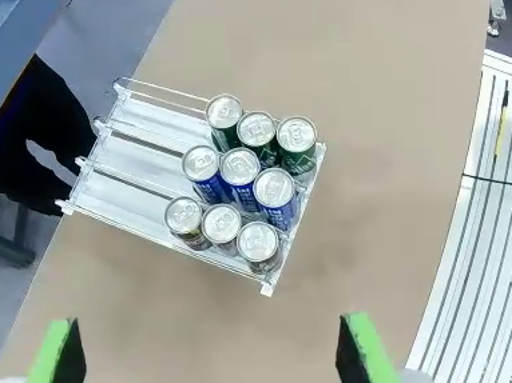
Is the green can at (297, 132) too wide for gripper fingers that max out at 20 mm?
Yes

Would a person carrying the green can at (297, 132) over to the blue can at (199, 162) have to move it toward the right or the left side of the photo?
Left

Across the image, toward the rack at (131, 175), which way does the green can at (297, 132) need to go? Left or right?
Left

